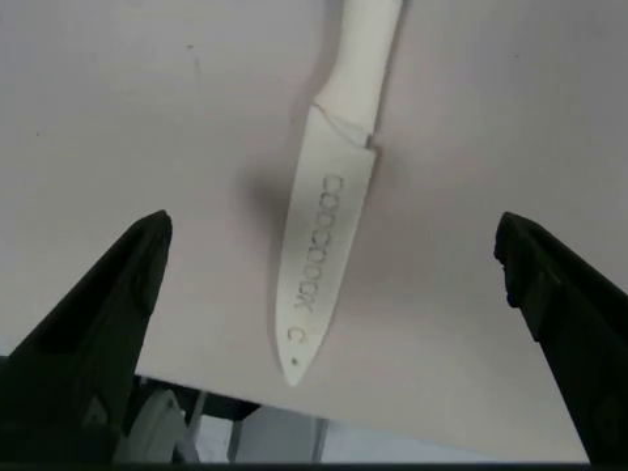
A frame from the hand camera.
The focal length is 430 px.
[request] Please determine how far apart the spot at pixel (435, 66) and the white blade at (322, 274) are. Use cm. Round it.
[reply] 8 cm.
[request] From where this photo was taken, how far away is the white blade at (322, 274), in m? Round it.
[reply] 0.16 m.
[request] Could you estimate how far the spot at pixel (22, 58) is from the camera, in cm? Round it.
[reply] 14 cm.
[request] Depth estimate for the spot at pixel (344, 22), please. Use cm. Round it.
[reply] 13 cm.
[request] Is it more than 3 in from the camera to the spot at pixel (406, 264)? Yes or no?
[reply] Yes.
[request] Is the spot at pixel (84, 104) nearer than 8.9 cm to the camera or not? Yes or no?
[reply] No.
